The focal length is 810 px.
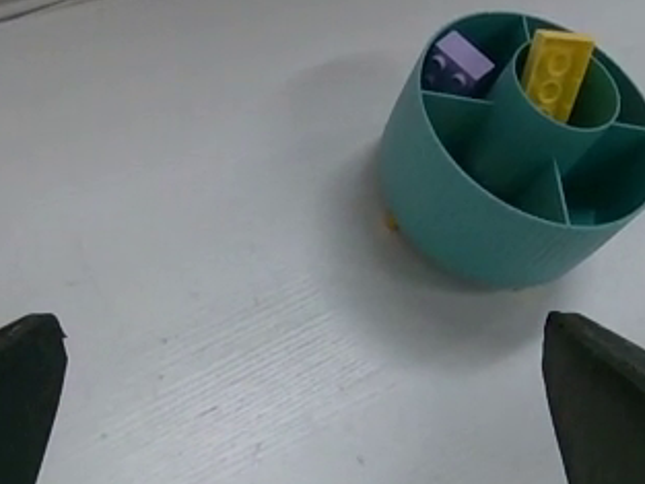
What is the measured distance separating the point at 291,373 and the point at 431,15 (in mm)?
307

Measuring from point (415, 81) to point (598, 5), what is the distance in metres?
0.307

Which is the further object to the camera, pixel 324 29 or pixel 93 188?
pixel 324 29

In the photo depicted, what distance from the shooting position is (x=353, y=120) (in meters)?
0.526

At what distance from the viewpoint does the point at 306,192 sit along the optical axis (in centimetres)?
48.9

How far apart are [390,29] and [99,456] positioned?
35.5 centimetres

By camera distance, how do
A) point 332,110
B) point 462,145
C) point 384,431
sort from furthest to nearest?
point 332,110 > point 462,145 > point 384,431

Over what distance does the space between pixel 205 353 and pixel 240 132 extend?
0.147 metres

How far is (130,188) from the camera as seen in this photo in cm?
45.9

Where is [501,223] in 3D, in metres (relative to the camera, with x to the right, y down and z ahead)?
(0.092, -0.009, 0.412)

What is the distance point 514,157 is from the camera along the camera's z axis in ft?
1.425

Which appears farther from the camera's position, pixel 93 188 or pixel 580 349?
pixel 93 188

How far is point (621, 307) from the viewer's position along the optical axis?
0.510 metres

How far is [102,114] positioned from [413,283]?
0.687 ft

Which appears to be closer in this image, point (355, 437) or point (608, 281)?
point (355, 437)

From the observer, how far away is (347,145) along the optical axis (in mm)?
516

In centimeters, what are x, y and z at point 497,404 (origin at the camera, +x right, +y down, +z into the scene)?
(9.9, 9.2, 45.3)

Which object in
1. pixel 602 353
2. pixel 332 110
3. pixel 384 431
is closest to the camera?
pixel 602 353

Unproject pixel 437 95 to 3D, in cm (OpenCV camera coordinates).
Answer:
(6.1, -7.7, 42.6)

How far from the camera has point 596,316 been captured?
502 mm

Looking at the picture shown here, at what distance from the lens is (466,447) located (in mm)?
436

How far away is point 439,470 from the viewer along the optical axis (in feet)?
1.394

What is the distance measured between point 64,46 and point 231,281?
185 millimetres
